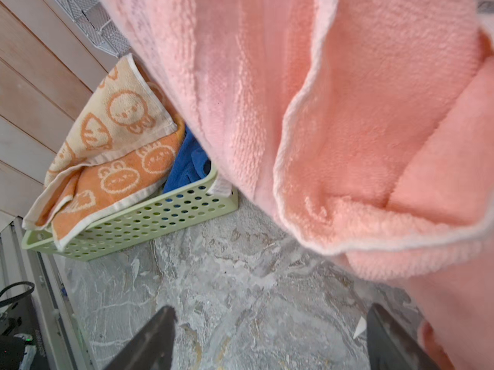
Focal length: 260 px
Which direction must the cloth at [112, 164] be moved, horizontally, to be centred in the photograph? right
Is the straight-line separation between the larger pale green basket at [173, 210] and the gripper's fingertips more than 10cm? yes
